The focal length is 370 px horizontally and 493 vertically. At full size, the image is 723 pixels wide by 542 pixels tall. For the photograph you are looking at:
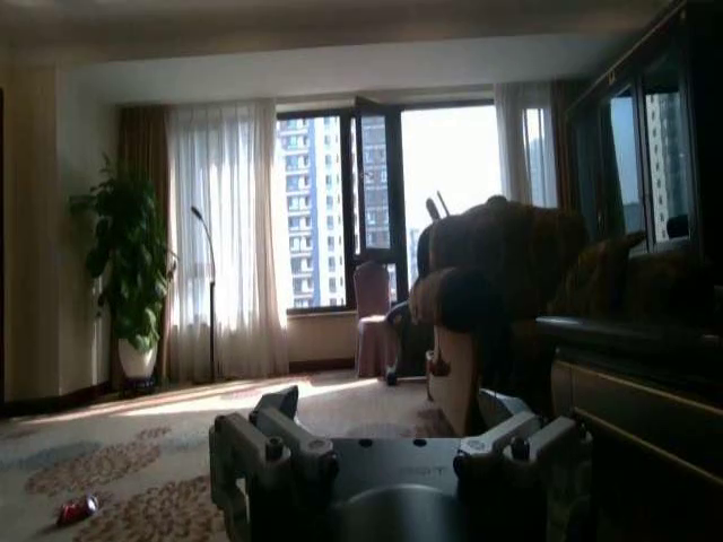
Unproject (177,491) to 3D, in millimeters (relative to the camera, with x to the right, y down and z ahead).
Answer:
(-791, 677, 1555)

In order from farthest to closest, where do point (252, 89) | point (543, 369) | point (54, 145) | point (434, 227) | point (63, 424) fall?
point (252, 89) > point (54, 145) > point (63, 424) > point (434, 227) > point (543, 369)

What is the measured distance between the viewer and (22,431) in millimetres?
2557

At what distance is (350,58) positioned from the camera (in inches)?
133.21

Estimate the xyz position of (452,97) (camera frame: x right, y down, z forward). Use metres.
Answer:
(1.056, -1.627, 4.364)

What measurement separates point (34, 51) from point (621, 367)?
4.479 metres

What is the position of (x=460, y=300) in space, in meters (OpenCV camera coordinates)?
(0.412, 0.069, 1.570)

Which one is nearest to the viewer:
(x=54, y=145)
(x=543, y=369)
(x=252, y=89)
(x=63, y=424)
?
(x=543, y=369)

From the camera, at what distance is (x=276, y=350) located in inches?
158.83

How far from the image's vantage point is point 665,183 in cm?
283.9

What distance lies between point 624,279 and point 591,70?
2.979m

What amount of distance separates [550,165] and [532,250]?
2433 millimetres

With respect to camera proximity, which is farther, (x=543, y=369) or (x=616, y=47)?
(x=616, y=47)

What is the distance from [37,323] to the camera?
3.090 m

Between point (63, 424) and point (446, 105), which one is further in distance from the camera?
point (446, 105)

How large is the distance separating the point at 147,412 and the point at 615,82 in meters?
4.465

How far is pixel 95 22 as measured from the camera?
3.124 metres

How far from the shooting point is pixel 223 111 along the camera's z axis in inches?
164.50

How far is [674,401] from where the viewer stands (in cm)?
73.1

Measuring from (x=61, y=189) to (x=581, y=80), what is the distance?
5.256 m

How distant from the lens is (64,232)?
3214mm

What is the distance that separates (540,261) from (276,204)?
292.4cm

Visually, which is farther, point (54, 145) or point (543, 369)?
point (54, 145)
